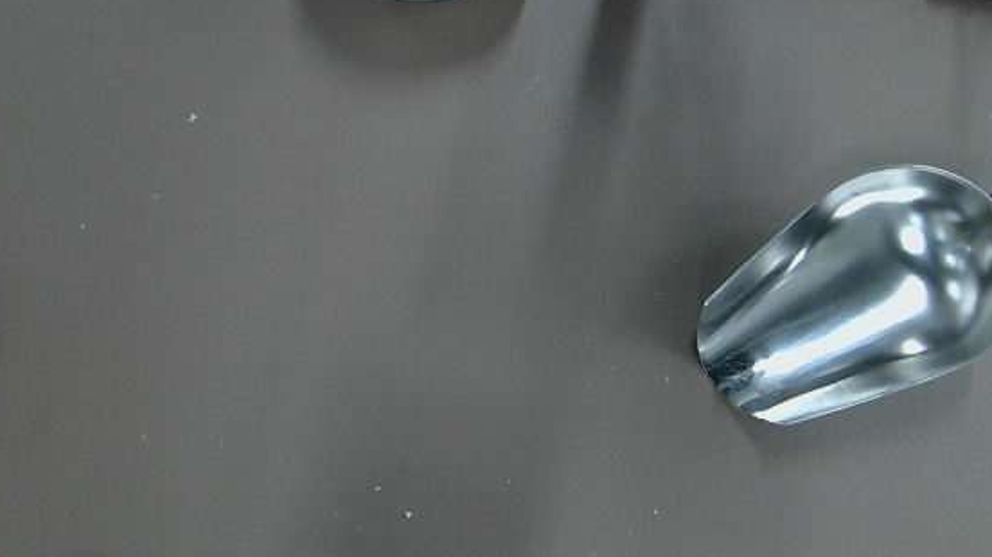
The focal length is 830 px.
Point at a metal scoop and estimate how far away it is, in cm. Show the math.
Position in the image: (892, 282)
Opposite edges: (843, 183), (910, 384)
Apparent size = sqrt((910 - 843)^2 + (384 - 183)^2) = 212 px
Physical size ≈ 9.8 cm
Depth = focal length * physical size / apparent size = 830 * 9.8 / 212 = 38.4 cm
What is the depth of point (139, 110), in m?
0.478
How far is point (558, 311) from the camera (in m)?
0.428
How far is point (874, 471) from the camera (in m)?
0.395
